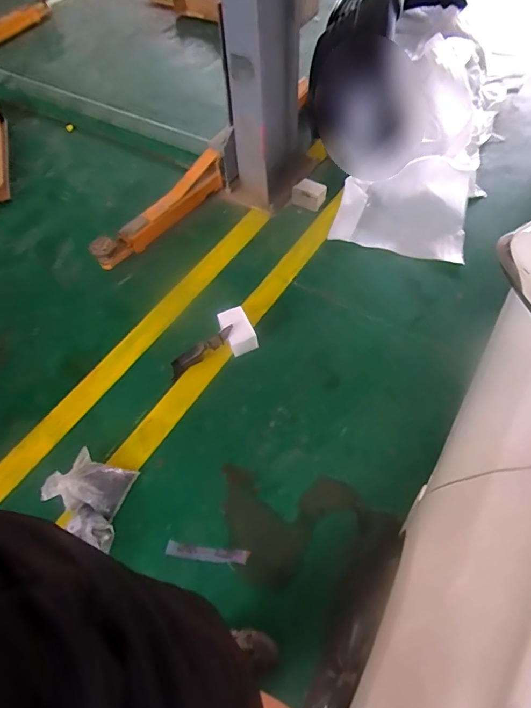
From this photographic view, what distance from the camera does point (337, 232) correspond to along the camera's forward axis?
199.6cm

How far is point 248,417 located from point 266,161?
123.6 cm

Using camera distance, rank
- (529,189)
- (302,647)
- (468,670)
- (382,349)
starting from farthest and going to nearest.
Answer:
1. (529,189)
2. (382,349)
3. (302,647)
4. (468,670)

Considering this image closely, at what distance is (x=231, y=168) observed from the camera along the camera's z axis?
209.0 centimetres

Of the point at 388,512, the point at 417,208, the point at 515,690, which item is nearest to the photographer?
the point at 515,690

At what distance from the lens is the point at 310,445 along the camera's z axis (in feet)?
5.023

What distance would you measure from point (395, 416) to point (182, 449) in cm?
78.2

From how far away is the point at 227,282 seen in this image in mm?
1968

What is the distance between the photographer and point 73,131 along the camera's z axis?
242.2cm

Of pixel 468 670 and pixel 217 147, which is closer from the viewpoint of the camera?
pixel 468 670

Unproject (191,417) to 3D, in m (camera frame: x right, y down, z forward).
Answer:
(-0.284, 0.244, 1.605)

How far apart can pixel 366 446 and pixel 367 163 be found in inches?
61.13

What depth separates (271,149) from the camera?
2028 mm

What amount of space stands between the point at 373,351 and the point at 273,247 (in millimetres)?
760

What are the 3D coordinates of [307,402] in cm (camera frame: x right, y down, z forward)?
(16.2, 18.7, 161.3)

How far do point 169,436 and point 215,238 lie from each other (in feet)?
3.457

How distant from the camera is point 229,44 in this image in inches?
62.60

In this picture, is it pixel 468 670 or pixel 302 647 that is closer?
pixel 468 670

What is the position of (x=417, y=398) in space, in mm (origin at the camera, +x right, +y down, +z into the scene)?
(544, 160, 1506)

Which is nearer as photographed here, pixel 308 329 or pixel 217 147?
pixel 308 329

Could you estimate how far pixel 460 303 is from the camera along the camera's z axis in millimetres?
1657

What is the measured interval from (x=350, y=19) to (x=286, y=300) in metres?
1.614

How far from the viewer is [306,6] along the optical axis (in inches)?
70.41
